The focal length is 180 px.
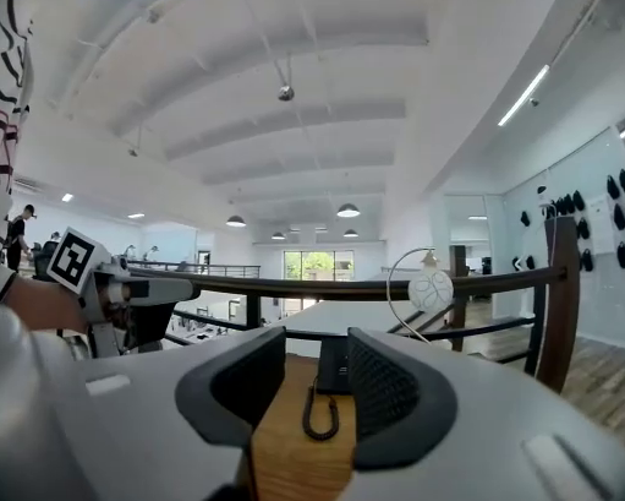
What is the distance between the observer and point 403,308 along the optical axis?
205.5 cm

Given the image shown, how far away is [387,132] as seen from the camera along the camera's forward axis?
3364 mm

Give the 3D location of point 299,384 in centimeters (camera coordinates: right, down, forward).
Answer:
(-4.3, 41.4, 50.8)

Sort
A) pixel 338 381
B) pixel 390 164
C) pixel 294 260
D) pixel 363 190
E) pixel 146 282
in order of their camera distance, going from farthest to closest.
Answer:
pixel 294 260 → pixel 363 190 → pixel 390 164 → pixel 338 381 → pixel 146 282

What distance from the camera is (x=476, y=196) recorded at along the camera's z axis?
2.938 meters

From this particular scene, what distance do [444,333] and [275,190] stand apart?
590.9cm

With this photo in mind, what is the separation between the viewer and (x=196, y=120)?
2.952 meters

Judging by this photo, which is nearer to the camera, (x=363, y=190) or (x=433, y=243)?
(x=433, y=243)

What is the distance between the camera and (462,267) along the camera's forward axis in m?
1.820

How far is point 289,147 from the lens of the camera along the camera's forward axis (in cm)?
401.4

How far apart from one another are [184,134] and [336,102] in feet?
11.300

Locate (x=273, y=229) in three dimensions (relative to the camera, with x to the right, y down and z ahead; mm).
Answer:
(-1535, -808, 7111)

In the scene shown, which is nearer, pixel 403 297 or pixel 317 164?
pixel 403 297

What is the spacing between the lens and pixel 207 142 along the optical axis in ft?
11.903

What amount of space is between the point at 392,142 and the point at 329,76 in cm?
216.9

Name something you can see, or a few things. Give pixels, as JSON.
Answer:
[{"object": "strip light", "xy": [527, 96]}]

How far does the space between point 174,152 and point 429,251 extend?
577.8 cm

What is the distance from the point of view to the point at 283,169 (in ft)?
15.860
